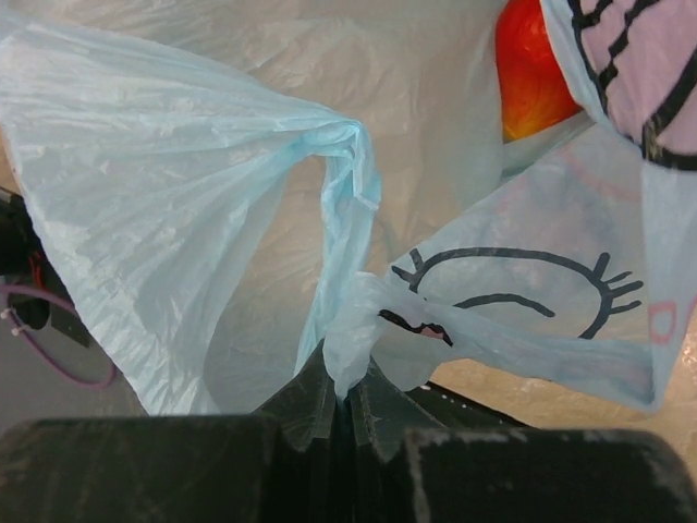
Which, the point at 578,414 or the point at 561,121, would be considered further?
the point at 578,414

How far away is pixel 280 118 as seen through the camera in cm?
14.6

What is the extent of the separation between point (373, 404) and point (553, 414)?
0.795ft

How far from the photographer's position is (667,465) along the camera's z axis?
31 millimetres

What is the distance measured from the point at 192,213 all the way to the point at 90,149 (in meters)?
0.041

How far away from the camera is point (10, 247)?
480 mm

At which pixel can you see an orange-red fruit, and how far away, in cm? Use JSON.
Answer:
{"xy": [532, 65], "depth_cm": 21.7}

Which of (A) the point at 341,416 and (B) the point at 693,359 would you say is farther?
(B) the point at 693,359

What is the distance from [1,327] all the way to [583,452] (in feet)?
2.402

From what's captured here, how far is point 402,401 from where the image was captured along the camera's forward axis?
0.296 feet

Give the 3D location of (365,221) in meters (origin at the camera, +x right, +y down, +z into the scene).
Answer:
(0.005, -0.012, 0.140)

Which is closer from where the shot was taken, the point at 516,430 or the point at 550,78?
the point at 516,430

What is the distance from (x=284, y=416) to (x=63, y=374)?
0.560m

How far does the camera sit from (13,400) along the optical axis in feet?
2.039

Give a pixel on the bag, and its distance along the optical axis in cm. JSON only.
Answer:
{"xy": [153, 196], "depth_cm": 16.2}

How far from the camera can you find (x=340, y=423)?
82mm

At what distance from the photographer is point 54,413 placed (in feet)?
1.864

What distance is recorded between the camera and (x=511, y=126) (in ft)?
0.810

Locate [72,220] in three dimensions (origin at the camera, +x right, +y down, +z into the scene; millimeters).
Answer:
(-94, -14, 161)
